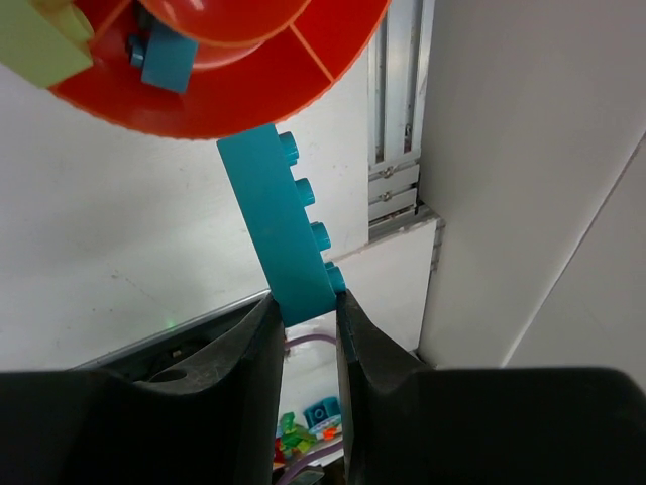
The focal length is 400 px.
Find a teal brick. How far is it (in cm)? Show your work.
Position in the image: (286, 222)
Edges: (251, 130), (318, 316)
Apparent size = √((318 − 251)² + (316 − 130)²) = 198 px
Actual size ≈ 6.3 cm
Distance from the camera = focal length × actual size ÷ apparent size = 400 × 6.3 ÷ 198 = 12.7 cm
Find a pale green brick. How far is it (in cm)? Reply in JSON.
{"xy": [40, 45], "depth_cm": 11.0}
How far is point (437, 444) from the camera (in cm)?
3.2
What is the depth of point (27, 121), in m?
0.211
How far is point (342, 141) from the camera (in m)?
0.315
